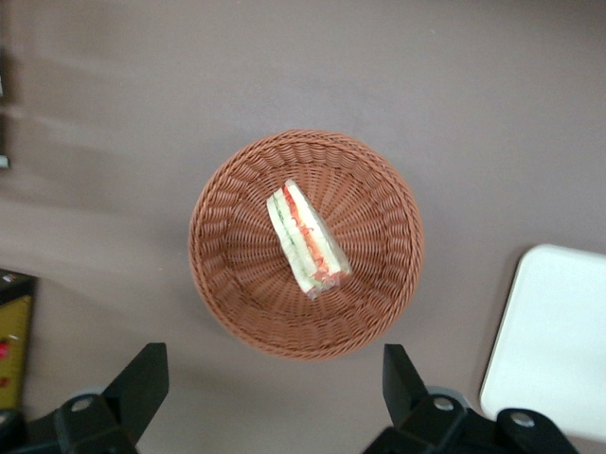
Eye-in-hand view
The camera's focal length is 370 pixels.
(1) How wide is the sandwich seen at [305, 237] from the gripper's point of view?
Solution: approx. 2.3 inches
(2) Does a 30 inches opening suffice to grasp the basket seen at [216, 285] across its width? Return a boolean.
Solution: true
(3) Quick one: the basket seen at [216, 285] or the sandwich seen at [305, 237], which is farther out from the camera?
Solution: the basket
